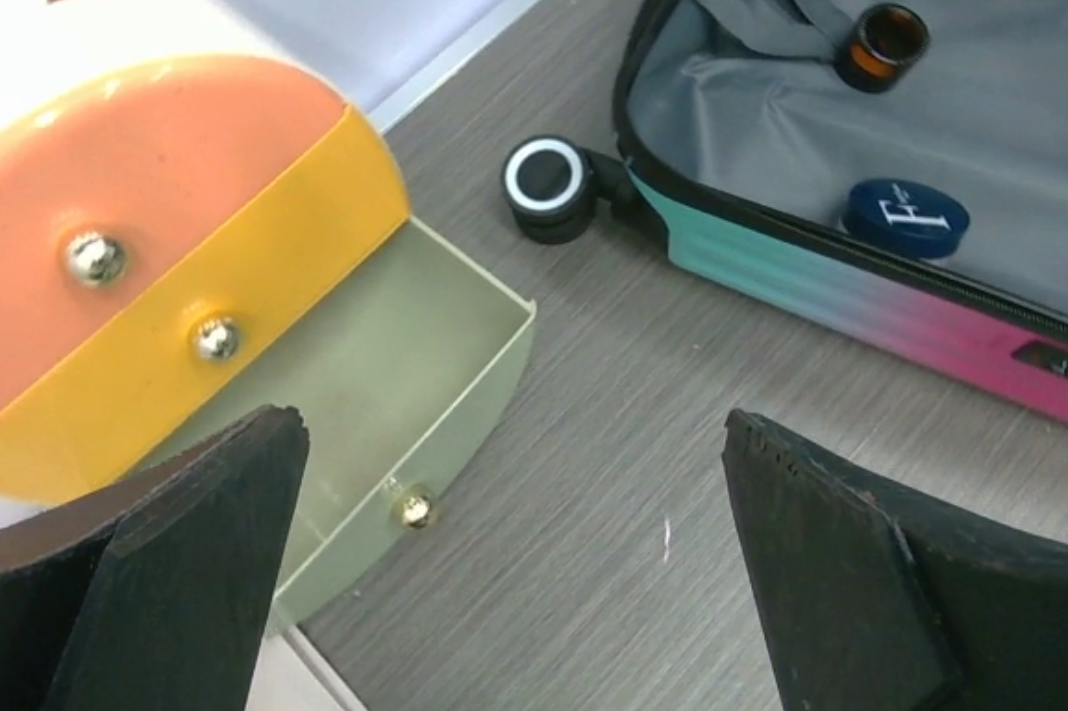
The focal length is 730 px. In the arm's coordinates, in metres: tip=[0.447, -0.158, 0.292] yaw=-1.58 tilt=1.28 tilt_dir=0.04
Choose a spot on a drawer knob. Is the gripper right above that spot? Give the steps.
Drawer knob: pixel (97, 258)
Going straight down, the gripper lands at: (602, 560)
Gap right in the picture ≈ -0.162 m
Gap up in the picture ≈ 0.086 m
Picture right, in the arm's axes = (cos(yaw), sin(yaw)) = (cos(-1.58), sin(-1.58)) = (-0.009, -1.000)
Picture up, in the arm's axes = (-sin(yaw), cos(yaw)) = (1.000, -0.009)
Move = gap right × picture right + gap up × picture up = -0.162 × (-0.009, -1.000) + 0.086 × (1.000, -0.009) = (0.087, 0.161) m
Goal = tip + move = (0.447, -0.158) + (0.087, 0.161) = (0.534, 0.003) m
Length of the move = √(0.087² + 0.161²) = 0.183 m
Lined up (within 0.02 m)? 0.183 ≥ 0.02, so no
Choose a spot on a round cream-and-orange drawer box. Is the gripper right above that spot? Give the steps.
Round cream-and-orange drawer box: pixel (160, 187)
Going straight down, the gripper lands at: (602, 560)
Gap right in the picture ≈ -0.143 m
Gap up in the picture ≈ 0.114 m
Picture right, in the arm's axes = (cos(yaw), sin(yaw)) = (cos(-1.58), sin(-1.58)) = (-0.009, -1.000)
Picture up, in the arm's axes = (-sin(yaw), cos(yaw)) = (1.000, -0.009)
Move = gap right × picture right + gap up × picture up = -0.143 × (-0.009, -1.000) + 0.114 × (1.000, -0.009) = (0.115, 0.142) m
Goal = tip + move = (0.447, -0.158) + (0.115, 0.142) = (0.562, -0.016) m
Length of the move = √(0.115² + 0.142²) = 0.183 m
Lined up (within 0.02 m)? 0.183 ≥ 0.02, so no
